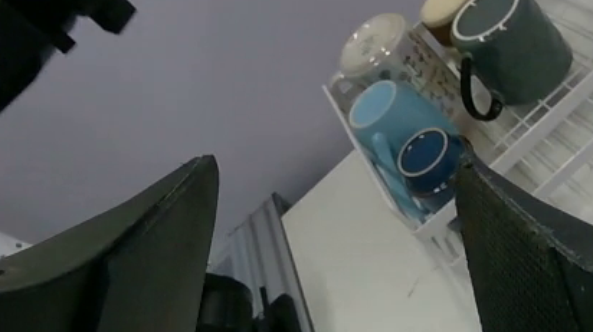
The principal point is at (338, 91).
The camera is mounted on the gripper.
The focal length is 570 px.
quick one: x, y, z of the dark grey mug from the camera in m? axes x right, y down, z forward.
(0.158, -0.037, 0.508)

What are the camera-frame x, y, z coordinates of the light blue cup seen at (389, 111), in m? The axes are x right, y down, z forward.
(0.046, 0.018, 0.508)

